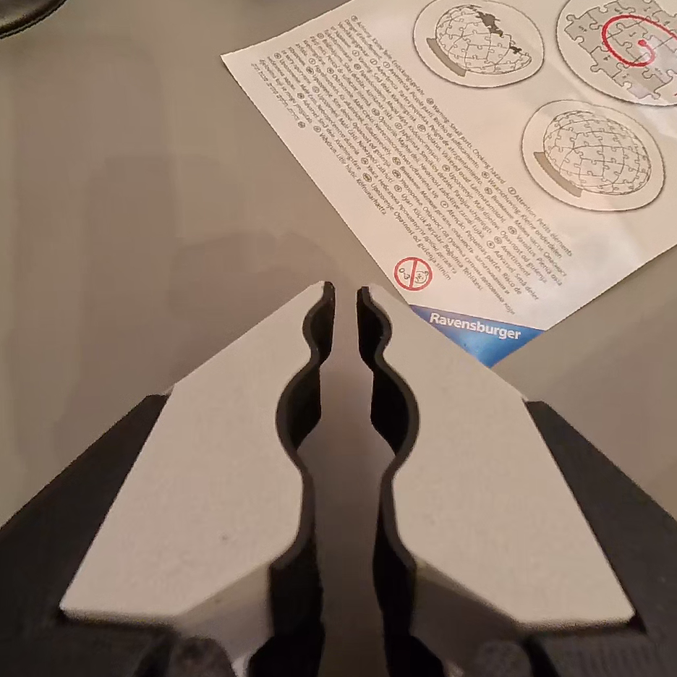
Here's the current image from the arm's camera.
Query: Report the depth value at pixel (346, 369).
1: 0.17 meters 2: 0.10 meters 3: 0.29 meters
Result: 1
Query: Where along the depth axis is pixel (303, 644), counting from the camera?
1: 0.08 meters 2: 0.04 meters 3: 0.02 meters 4: 0.14 meters
Result: 4
Query: What's the z-distance of pixel (175, 296) from the camera?
1: 0.18 meters 2: 0.79 meters 3: 1.67 meters 4: 0.38 meters
Result: 1
Query: How far is pixel (266, 246) from me, looking through this camera?
1: 0.31 meters 2: 0.50 meters 3: 0.19 meters
Result: 3
Query: Distance of pixel (351, 609) from camera < 0.06 meters?
1: No 2: Yes
Result: 1
Query: From this vantage point, how far off is pixel (254, 476)?
1: 0.11 meters 2: 0.08 meters 3: 0.16 meters 4: 0.06 meters
Result: 2
Query: Give the depth of pixel (572, 550) relative to the camera.
1: 0.07 meters 2: 0.04 meters
Result: 1
